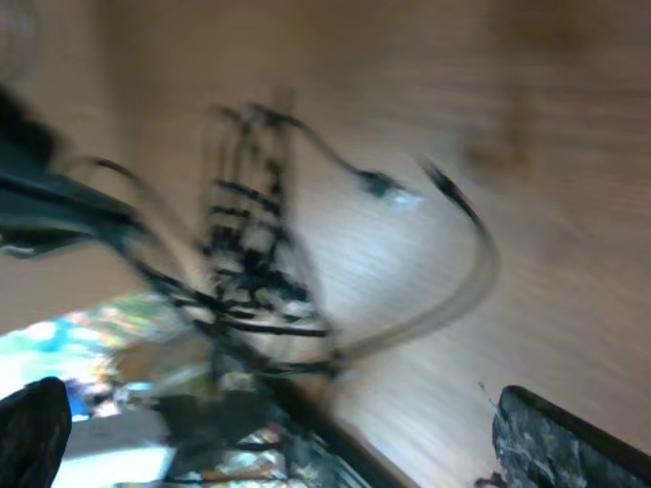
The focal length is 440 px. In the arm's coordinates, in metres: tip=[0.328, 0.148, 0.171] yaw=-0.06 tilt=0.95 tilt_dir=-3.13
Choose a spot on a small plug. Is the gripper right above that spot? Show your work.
Small plug: pixel (388, 190)
Going straight down, the gripper lands at: (630, 208)
Gap right in the image ≈ -0.139 m
Gap up in the image ≈ -0.036 m (measured parallel to the ground, though from here the point appears above the landing spot)
Image right, in the arm's axes = (cos(yaw), sin(yaw)) = (cos(-0.06), sin(-0.06)) = (0.998, -0.060)
Image up, in the arm's axes = (-sin(yaw), cos(yaw)) = (0.060, 0.998)
Move = gap right × image right + gap up × image up = -0.139 × (0.998, -0.060) + (-0.036) × (0.060, 0.998) = (-0.141, -0.028) m
New position = tip + move = (0.328, 0.148) + (-0.141, -0.028) = (0.187, 0.120) m
Distance to move = √((-0.141)² + (-0.028)²) = 0.144 m
Lined up (within 0.02 m)? 0.144 ≥ 0.02, so no
